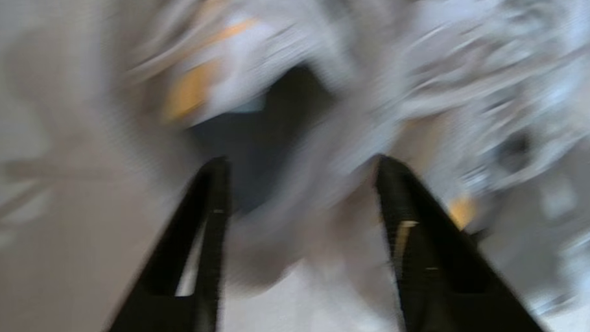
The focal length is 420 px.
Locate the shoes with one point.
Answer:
(343, 64)

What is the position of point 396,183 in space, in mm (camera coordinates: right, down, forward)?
(28, 5, 119)

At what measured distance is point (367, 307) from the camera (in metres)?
0.25

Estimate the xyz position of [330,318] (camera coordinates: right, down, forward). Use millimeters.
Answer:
(22, 96, 261)

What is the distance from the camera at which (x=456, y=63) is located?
208 mm

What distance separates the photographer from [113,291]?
0.24 metres

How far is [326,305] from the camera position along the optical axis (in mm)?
258

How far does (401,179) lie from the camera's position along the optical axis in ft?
0.40

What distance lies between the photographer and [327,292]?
0.25 m

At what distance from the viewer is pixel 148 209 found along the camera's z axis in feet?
0.78

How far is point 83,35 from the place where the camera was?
211 millimetres
